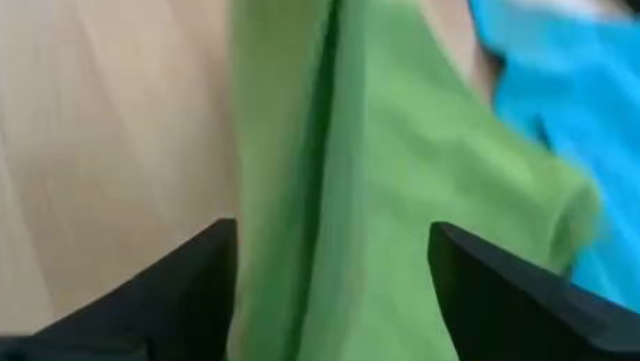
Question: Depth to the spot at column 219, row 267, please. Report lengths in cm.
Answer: 8.2 cm.

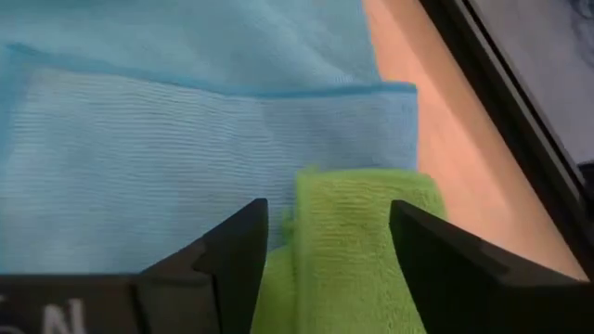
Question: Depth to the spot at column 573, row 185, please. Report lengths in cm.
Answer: 20.1 cm.

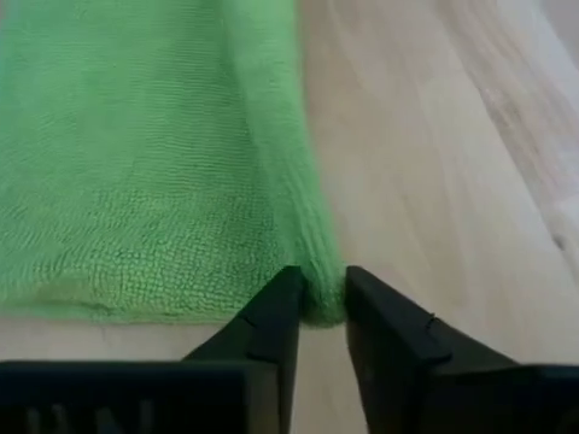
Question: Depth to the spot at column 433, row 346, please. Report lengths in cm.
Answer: 6.3 cm.

